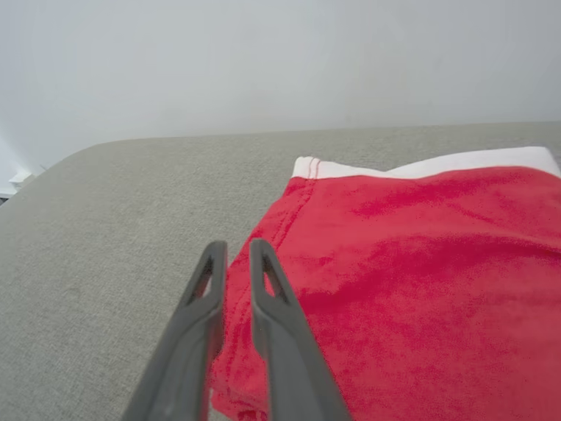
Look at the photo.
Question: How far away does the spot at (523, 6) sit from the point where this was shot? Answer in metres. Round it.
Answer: Approximately 0.40 metres

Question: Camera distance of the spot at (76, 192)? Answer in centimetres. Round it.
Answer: Approximately 42 centimetres

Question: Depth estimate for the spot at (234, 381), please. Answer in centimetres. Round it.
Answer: Approximately 14 centimetres

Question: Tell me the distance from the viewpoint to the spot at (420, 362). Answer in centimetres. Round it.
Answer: Approximately 13 centimetres

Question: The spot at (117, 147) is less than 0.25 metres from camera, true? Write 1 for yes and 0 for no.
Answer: 0

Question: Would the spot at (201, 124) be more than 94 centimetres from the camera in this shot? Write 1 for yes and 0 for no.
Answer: 0

